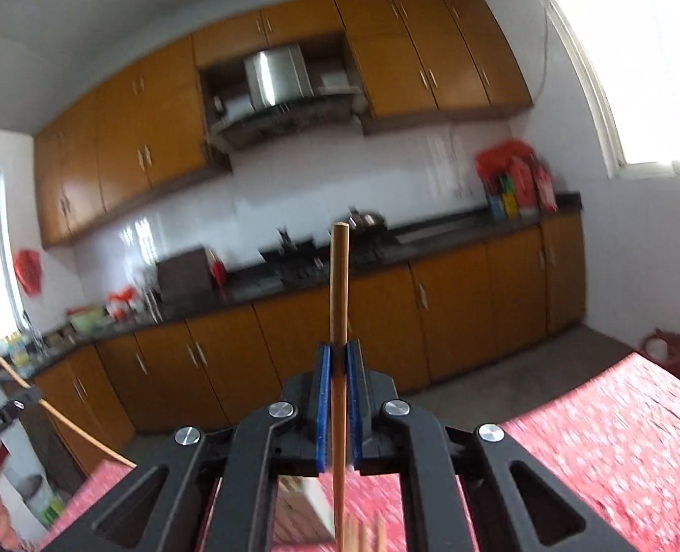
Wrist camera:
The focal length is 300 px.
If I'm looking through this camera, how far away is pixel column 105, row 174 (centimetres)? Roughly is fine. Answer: I'd say 142 cm.
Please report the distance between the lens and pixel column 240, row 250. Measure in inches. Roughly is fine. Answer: Roughly 75 in from the viewpoint.
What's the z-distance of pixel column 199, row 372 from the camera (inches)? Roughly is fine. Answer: Approximately 57 in.
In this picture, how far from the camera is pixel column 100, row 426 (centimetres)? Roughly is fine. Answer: About 120 cm from the camera.
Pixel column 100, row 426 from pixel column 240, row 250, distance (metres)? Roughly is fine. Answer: Just about 1.49 m.
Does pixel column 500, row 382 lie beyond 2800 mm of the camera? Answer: No.
